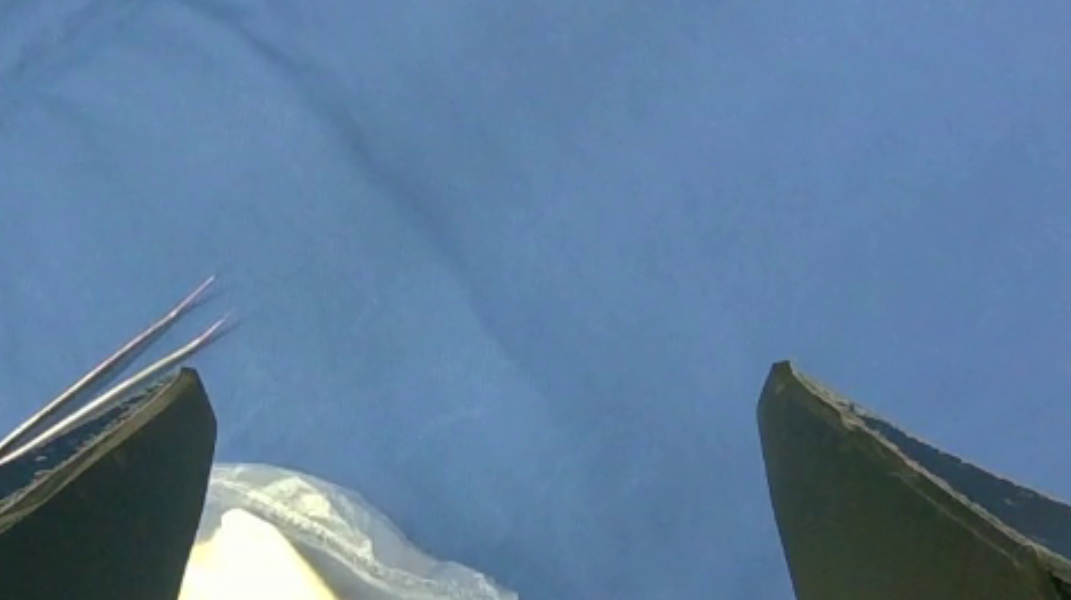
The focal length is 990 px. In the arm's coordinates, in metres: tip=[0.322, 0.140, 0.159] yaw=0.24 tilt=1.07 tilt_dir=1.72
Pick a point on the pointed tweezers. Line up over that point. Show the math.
Pointed tweezers: pixel (65, 400)
Going straight down, the gripper lands at: (413, 427)
Offset right in the picture ≈ -0.099 m
Offset up in the picture ≈ 0.007 m
Picture right, in the arm's axes = (cos(yaw), sin(yaw)) = (cos(0.24), sin(0.24)) = (0.971, 0.238)
Picture up, in the arm's axes = (-sin(yaw), cos(yaw)) = (-0.238, 0.971)
Move = offset right × picture right + offset up × picture up = -0.099 × (0.971, 0.238) + 0.007 × (-0.238, 0.971) = (-0.098, -0.017) m
Target = tip + move = (0.322, 0.140) + (-0.098, -0.017) = (0.224, 0.123) m
Length of the move = √((-0.098)² + (-0.017)²) = 0.099 m
Lined up already (within 0.02 m)? 0.099 ≥ 0.02, so no
